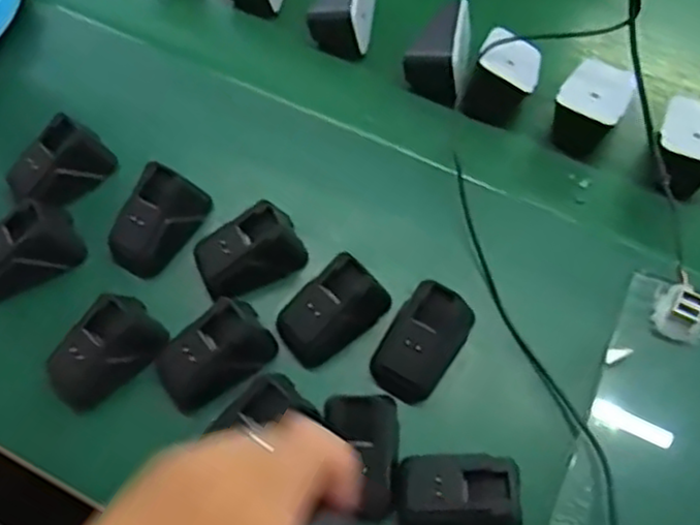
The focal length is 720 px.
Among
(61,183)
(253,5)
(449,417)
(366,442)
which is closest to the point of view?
(366,442)

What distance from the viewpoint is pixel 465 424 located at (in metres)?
0.439

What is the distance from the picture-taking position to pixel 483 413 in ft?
1.446

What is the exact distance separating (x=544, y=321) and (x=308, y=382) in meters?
0.153

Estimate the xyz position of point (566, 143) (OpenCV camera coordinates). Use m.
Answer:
(0.157, -0.086, 0.522)

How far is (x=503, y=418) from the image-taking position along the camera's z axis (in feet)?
1.442

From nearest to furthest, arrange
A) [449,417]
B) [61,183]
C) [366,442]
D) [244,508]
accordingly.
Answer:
[244,508] < [366,442] < [449,417] < [61,183]

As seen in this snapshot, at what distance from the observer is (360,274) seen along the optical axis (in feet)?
1.429

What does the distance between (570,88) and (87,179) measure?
340 mm

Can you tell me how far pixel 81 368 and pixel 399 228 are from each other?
0.744ft

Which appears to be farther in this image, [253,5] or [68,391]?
[253,5]

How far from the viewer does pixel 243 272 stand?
46.0 centimetres

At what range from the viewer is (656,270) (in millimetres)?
464

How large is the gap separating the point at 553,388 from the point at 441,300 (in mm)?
90

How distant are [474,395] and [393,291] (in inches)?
3.56

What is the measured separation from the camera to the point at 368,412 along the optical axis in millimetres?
406

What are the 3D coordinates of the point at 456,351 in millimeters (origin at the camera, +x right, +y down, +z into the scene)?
(67, 56, 455)

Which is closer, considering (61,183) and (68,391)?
(68,391)

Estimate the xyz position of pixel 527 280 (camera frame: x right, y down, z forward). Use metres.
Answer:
(0.114, 0.012, 0.463)

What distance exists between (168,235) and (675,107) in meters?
0.357

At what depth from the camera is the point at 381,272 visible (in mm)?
499

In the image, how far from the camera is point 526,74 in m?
0.522

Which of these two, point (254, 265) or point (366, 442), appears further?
point (254, 265)
